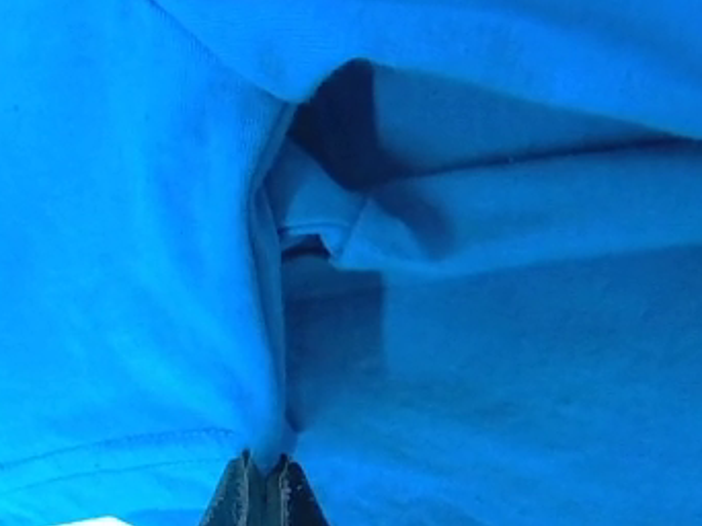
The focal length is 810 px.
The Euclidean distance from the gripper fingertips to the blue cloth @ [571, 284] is 0.063 m.
